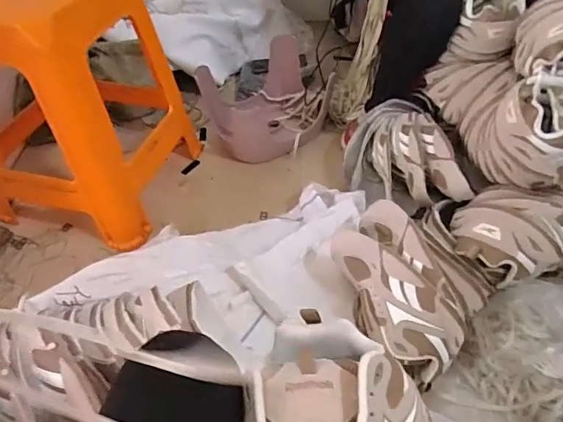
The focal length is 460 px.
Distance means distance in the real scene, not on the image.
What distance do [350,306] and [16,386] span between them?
503 mm

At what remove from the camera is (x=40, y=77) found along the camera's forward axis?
740 millimetres

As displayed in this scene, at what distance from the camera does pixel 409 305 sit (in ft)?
2.212

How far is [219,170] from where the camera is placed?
1068 mm

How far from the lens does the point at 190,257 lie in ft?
2.634

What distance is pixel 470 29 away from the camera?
820 mm

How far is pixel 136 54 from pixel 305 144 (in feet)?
1.625

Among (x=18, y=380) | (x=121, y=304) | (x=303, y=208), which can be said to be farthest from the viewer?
(x=303, y=208)

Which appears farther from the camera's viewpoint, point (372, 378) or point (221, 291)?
point (221, 291)

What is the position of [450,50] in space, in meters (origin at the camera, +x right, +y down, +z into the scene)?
(0.320, -0.304, 0.870)

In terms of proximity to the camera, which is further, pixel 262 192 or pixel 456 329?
pixel 262 192

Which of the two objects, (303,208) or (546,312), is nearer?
(546,312)

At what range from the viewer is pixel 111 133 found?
88.3 cm

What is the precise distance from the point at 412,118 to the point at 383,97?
18.7 cm

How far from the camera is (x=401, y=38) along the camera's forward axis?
1.004 metres

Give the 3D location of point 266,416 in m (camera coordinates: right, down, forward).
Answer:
(-0.011, 0.154, 0.345)

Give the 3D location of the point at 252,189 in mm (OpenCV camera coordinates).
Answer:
(-67, -51, 1074)

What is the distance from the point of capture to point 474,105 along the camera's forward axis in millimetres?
854

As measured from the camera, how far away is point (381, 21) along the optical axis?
1015 mm

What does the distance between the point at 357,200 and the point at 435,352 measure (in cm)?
31.8

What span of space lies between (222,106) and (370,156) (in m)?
0.425

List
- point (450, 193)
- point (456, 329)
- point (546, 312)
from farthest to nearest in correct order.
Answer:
point (450, 193) → point (546, 312) → point (456, 329)

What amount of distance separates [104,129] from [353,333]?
665mm
